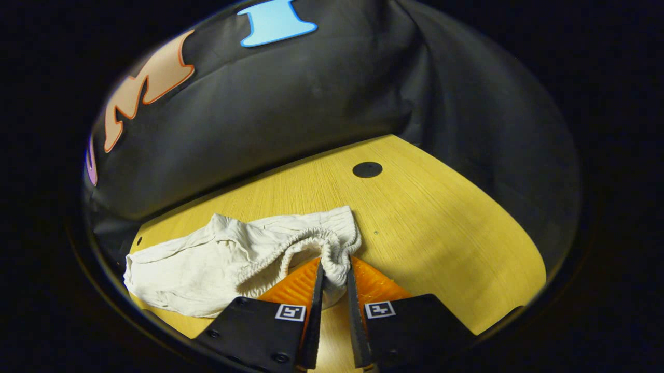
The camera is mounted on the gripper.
Farther one, the spot at pixel (365,272) or the spot at pixel (259,191)?
The spot at pixel (259,191).
What depth would a depth sensor at the camera report for the spot at pixel (409,98)?
~12.8 inches.
is the spot at pixel (227,213) closer than 20 inches to the camera
Reply YES or NO.
YES.
Length of the straight line joining the spot at pixel (405,262) and the spot at pixel (205,171)?
~15.8 inches.
distance from camera to the spot at pixel (248,281)?
~4.9 inches.
need distance the spot at pixel (365,272) to the spot at pixel (248,281)
~4.5 inches.
What is the depth value of the spot at pixel (205,171)?
~11.1 inches.
camera to the spot at pixel (405,262) distance pls
~5.8 inches.
